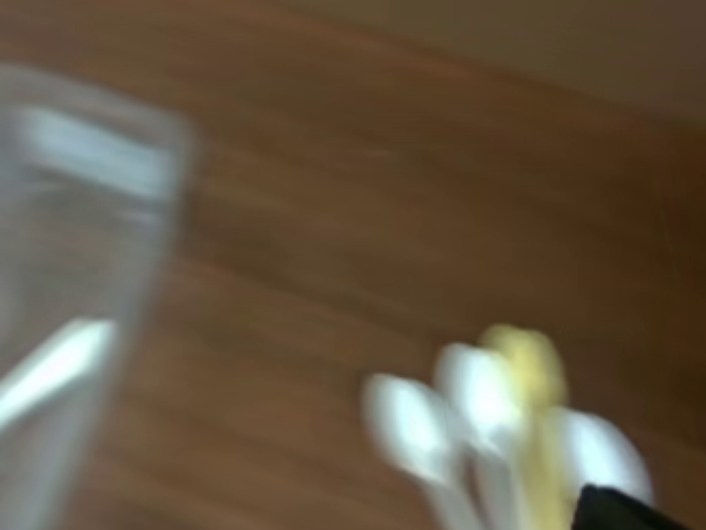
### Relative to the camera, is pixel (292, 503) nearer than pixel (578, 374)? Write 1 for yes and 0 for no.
1

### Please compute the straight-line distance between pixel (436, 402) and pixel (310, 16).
Approximately 313 millimeters.

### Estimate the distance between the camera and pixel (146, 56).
Approximately 505 millimeters.

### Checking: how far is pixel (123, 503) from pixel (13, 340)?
Approximately 120 millimeters.

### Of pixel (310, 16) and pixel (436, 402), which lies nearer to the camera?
Pixel (436, 402).

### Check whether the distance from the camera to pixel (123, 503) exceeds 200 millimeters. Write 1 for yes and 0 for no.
1

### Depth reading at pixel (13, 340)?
Approximately 400 millimeters.

